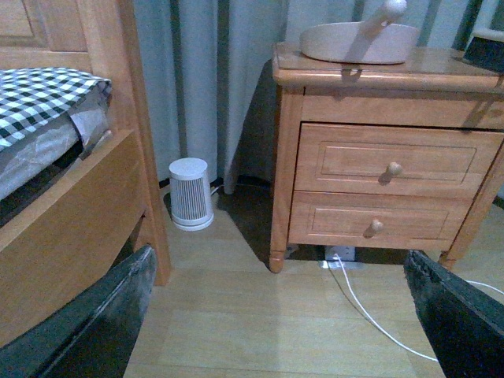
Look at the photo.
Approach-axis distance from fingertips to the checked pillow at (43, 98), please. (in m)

0.304

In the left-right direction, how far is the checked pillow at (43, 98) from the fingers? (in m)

0.258 left

